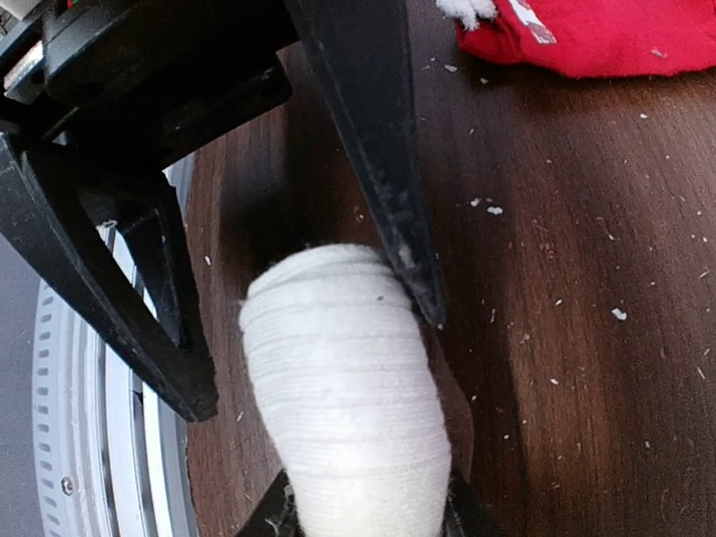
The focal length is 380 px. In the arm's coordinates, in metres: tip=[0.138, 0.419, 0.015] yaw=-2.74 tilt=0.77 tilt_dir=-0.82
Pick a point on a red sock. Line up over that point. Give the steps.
Red sock: at (577, 38)
Where the gripper would land: (369, 469)
Offset right in the image ≈ 0.082 m
Offset up in the image ≈ 0.131 m
Image right, in the arm's axes = (cos(yaw), sin(yaw)) = (cos(-2.74), sin(-2.74)) = (-0.920, -0.391)
Image up, in the arm's axes = (-sin(yaw), cos(yaw)) = (0.391, -0.920)
Move = offset right · image right + offset up · image up = 0.082 · (-0.920, -0.391) + 0.131 · (0.391, -0.920) = (-0.024, -0.153) m
Target = tip + move = (0.138, 0.419) + (-0.024, -0.153) = (0.114, 0.266) m
Length of the move = √((-0.024)² + (-0.153)²) = 0.155 m
Lined up already (within 0.02 m)? 0.155 ≥ 0.02, so no
